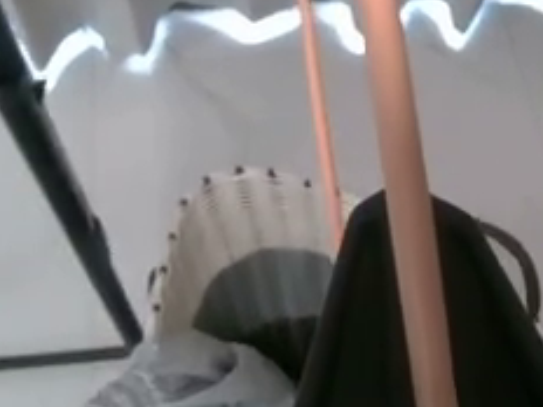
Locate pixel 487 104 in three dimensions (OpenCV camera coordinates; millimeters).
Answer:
(409, -187, 1414)

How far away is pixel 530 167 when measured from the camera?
53.05 inches

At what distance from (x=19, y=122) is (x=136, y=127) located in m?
0.850

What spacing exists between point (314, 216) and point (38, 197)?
2.074 feet

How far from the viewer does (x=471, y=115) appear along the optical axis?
4.598 ft

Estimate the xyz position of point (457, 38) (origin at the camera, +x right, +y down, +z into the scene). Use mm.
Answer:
(367, -324, 1485)

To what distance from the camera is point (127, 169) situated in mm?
1331

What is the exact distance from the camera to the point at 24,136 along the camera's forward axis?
0.544 metres

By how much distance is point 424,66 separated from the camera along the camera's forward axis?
57.02 inches

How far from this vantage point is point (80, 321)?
3.939 ft

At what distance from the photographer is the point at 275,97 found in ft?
4.613

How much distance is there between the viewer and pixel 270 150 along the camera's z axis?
1.349 metres

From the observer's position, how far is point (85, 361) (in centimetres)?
116.2

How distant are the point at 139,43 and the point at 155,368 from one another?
2.946 feet

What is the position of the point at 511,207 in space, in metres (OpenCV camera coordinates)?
(0.423, 0.007, 1.308)
